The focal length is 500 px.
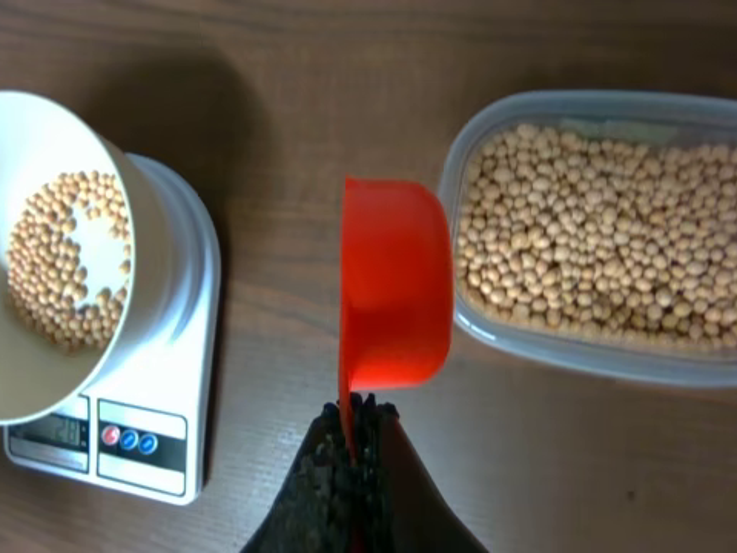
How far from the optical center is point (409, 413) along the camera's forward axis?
304 mm

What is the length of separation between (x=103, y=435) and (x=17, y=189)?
16.8cm

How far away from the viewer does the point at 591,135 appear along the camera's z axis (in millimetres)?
236

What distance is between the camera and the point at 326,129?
0.316m

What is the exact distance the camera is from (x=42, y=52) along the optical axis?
1.167 feet

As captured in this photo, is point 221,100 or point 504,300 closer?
point 504,300

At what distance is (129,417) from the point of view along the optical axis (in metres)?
0.316

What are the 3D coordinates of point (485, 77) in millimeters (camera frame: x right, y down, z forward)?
(69, -118, 299)

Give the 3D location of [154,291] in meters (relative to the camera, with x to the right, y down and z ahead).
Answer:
(-0.113, 0.008, 0.257)

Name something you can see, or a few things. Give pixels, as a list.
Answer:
- orange scoop (395, 292)

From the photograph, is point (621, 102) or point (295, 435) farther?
point (295, 435)

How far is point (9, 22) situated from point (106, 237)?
0.705 feet

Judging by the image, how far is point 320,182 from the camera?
1.036 feet

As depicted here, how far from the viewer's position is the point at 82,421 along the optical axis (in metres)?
0.324

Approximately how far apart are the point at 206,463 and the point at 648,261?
0.944 feet

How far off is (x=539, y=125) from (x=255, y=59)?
19.3cm

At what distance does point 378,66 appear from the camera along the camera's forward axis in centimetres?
31.0

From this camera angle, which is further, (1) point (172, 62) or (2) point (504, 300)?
(1) point (172, 62)
